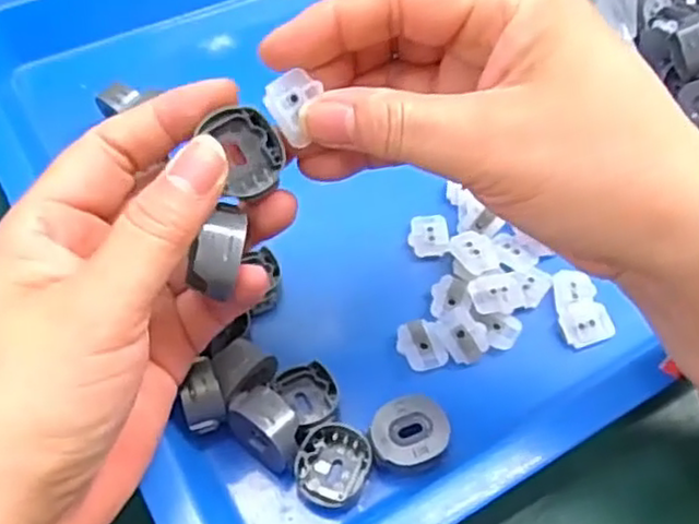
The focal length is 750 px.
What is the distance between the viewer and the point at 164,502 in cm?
24.2

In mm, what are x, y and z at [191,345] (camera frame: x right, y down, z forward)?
(-53, 28, 253)

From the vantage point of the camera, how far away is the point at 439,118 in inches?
8.30

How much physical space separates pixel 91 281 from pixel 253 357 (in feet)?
0.286

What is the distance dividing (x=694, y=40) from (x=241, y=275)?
0.803 ft

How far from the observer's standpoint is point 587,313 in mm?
317

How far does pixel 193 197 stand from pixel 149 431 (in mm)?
76

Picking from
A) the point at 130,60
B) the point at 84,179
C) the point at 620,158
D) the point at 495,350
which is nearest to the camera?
the point at 620,158

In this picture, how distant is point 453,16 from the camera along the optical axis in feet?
0.703

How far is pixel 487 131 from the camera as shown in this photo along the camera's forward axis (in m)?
0.207

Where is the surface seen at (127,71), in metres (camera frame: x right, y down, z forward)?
(-0.126, -0.108, 0.430)

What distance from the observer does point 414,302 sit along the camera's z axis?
32.3 cm

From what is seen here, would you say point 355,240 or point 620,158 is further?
point 355,240

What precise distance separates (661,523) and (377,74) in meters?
0.192

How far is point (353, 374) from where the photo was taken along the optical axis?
0.304 meters

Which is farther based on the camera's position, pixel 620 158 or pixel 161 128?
pixel 161 128

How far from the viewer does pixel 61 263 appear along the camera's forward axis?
0.215 metres

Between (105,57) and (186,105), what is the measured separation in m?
0.212

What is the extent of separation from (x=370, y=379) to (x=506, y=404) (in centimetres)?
5.4

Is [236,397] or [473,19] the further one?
[236,397]

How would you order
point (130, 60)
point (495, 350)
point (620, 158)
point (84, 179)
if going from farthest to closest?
1. point (130, 60)
2. point (495, 350)
3. point (84, 179)
4. point (620, 158)

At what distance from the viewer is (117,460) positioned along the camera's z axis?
0.225 meters

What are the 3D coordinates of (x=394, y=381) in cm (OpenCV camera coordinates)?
(1.8, 4.8, 30.1)
